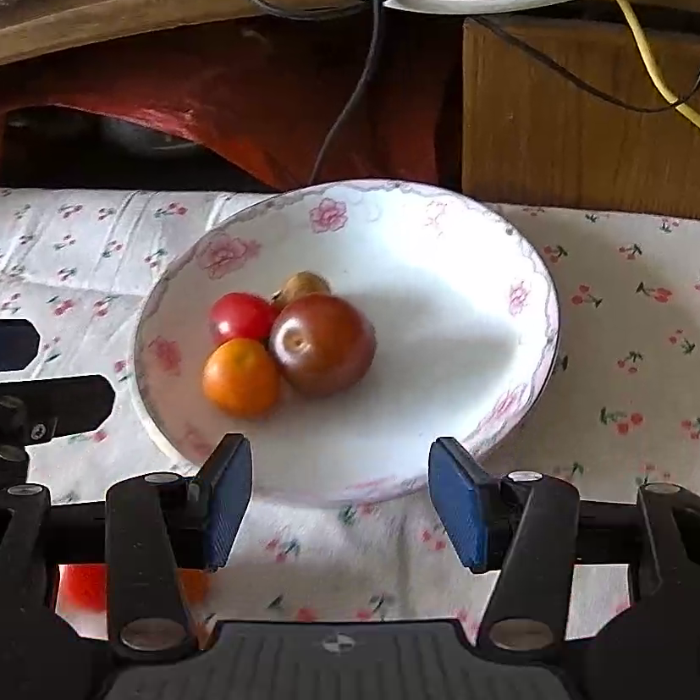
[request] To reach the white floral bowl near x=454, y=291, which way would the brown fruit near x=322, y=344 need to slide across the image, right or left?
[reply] right
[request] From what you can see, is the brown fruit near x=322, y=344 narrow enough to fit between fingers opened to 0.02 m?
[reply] no
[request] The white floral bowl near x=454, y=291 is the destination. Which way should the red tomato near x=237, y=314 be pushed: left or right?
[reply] right
